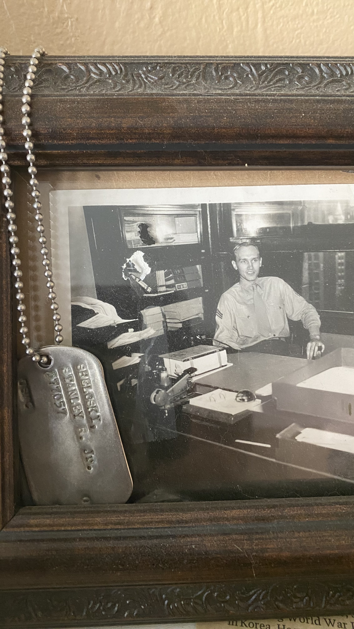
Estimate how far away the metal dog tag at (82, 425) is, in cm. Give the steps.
Edges: (46, 346), (85, 503)
True size ≈ 5.1 cm
Size in pixels = √((85 - 46)² + (503 - 346)²) = 162 px
Focal length ≈ 430 px
Distance = focal length · true size / size in pixels = 430 · 5.1 / 162 = 13.5 cm
